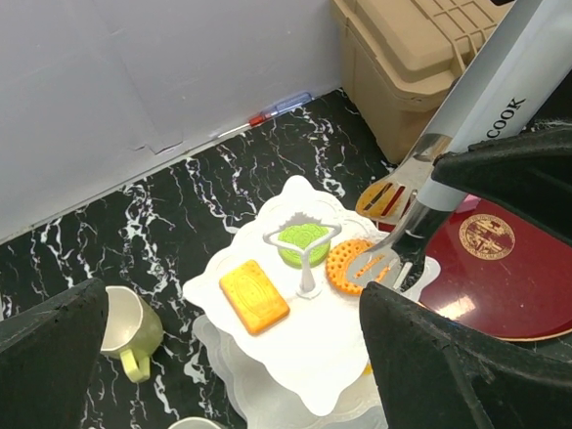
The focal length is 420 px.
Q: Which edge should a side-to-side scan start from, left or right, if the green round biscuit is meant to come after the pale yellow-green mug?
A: Left.
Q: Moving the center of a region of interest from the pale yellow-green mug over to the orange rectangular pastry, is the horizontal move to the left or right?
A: Right.
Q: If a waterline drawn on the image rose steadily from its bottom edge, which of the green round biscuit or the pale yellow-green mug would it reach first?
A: The pale yellow-green mug.
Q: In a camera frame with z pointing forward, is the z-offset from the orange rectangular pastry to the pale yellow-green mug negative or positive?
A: Positive.
